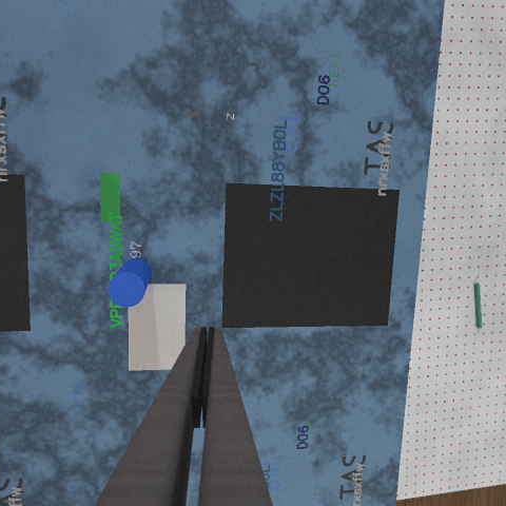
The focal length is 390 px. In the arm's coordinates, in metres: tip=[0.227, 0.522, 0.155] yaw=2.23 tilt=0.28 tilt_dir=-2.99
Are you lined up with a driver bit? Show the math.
Driver bit: pixel (478, 306)
Where the gripper would land: (194, 272)
Error right in the image ~ 0.238 m
Error up in the image ~ -0.034 m
Image right, in the arm's axes = (cos(yaw), sin(yaw)) = (cos(2.23), sin(2.23)) = (-0.612, 0.790)
Image up, in the arm's axes = (-sin(yaw), cos(yaw)) = (-0.790, -0.612)
Move = error right * image right + error up * image up = 0.238 * (-0.612, 0.790) + (-0.034) * (-0.790, -0.612) = (-0.119, 0.209) m
Goal = tip + move = (0.227, 0.522) + (-0.119, 0.209) = (0.108, 0.731) m
Distance to move = sqrt((-0.119)**2 + 0.209**2) = 0.241 m
Lined up (within 0.02 m)? 0.241 >= 0.02, so no
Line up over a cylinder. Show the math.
Cylinder: pixel (130, 283)
Where the gripper would land: (194, 272)
Error right in the image ~ -0.040 m
Error up in the image ~ 0.006 m (measured parallel to the ground, though from here the point appears below the landing spot)
Image right, in the arm's axes = (cos(yaw), sin(yaw)) = (cos(2.23), sin(2.23)) = (-0.612, 0.790)
Image up, in the arm's axes = (-sin(yaw), cos(yaw)) = (-0.790, -0.612)
Move = error right * image right + error up * image up = -0.040 * (-0.612, 0.790) + 0.006 * (-0.790, -0.612) = (0.020, -0.035) m
Goal = tip + move = (0.227, 0.522) + (0.020, -0.035) = (0.247, 0.487) m
Distance to move = sqrt(0.020**2 + (-0.035)**2) = 0.040 m
Lined up already (within 0.02 m)? 0.040 >= 0.02, so no
